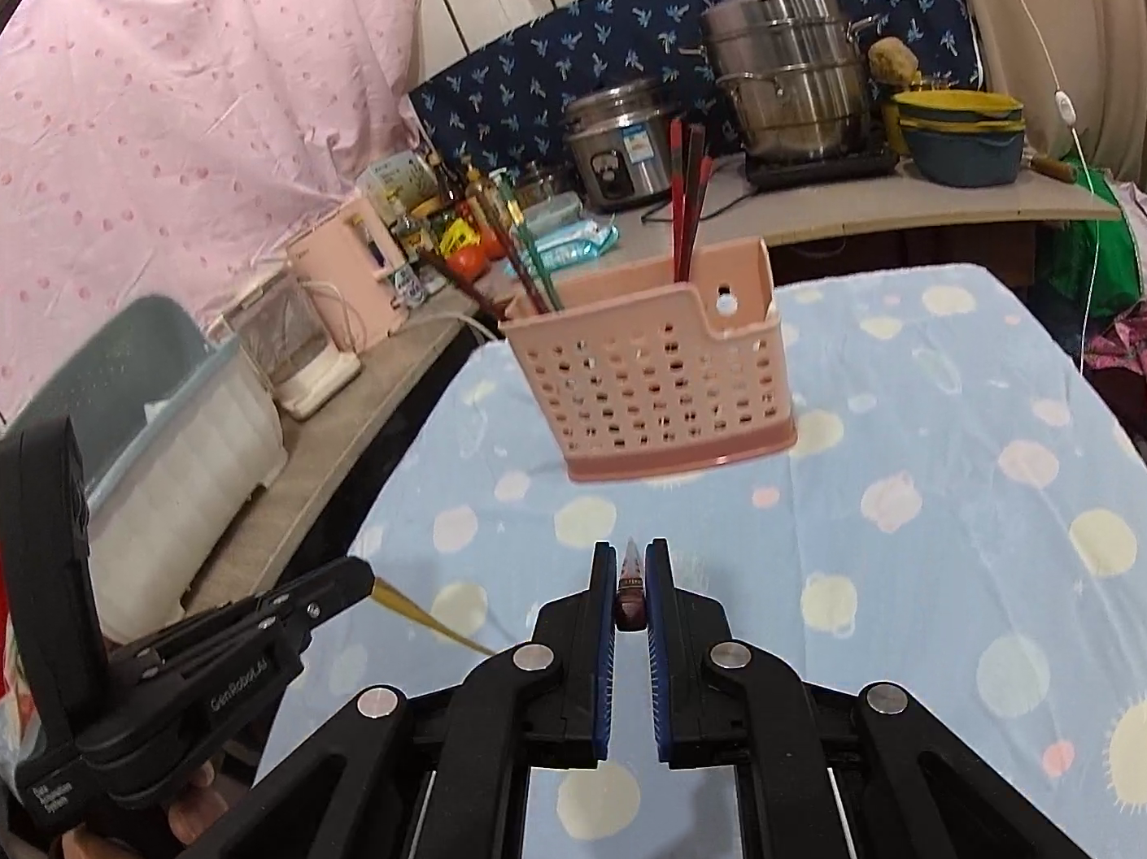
Input: Taking the light blue dotted cloth @ (x=961, y=531) as the fixed target, in which direction, right or left, must the basket @ (x=649, y=377) travel within the frame?
Output: Right
Input: Is the basket @ (x=649, y=377) narrower than a width of 300 millimeters?
Output: Yep
Input: vertically in the picture, does the light blue dotted cloth @ (x=961, y=531) go down or up to reach the basket @ (x=649, y=377)?
Output: Up
